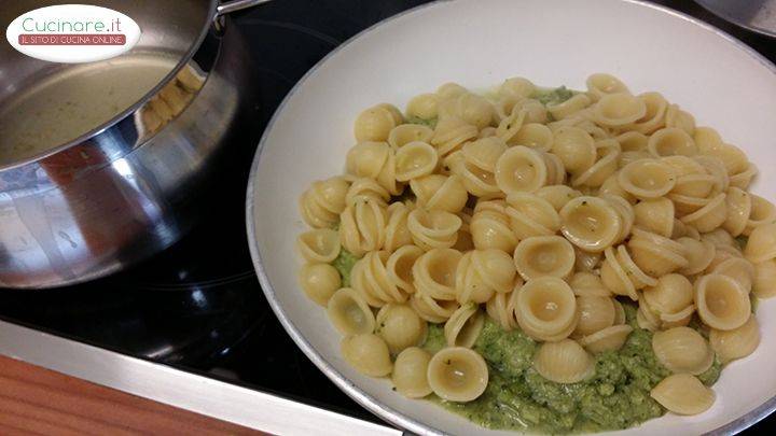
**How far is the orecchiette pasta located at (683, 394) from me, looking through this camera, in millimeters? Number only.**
341

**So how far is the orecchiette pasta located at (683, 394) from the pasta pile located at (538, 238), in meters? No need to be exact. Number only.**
0.08

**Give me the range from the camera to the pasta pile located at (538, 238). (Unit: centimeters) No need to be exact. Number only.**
37

